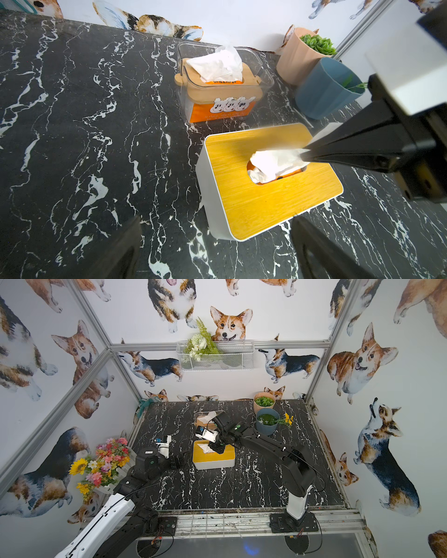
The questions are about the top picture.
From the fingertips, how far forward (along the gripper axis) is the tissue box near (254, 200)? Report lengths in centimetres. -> About 7.7 centimetres.
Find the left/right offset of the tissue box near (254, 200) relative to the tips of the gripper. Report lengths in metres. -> About 0.044 metres to the right.
